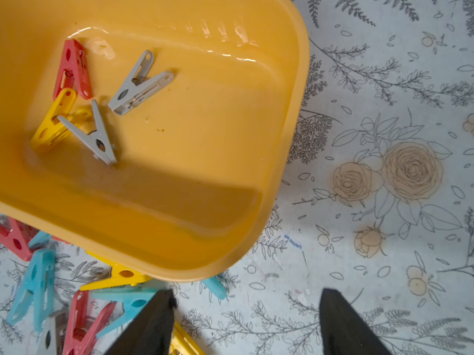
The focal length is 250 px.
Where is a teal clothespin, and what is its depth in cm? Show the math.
Location: (36, 285)
Edges: (21, 282), (53, 295)
Size in the image = √((53 - 21)² + (295 - 282)²) = 35 px
Actual size ≈ 2.6 cm
Depth = focal length × actual size / size in the image = 250 × 2.6 / 35 = 18.6 cm
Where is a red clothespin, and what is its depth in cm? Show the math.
Location: (73, 63)
Edges: (71, 39), (72, 87)
Size in the image = √((72 - 71)² + (87 - 39)²) = 48 px
Actual size ≈ 4.1 cm
Depth = focal length × actual size / size in the image = 250 × 4.1 / 48 = 21.4 cm
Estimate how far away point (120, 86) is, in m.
0.210
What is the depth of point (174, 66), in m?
0.219
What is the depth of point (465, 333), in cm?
15.8
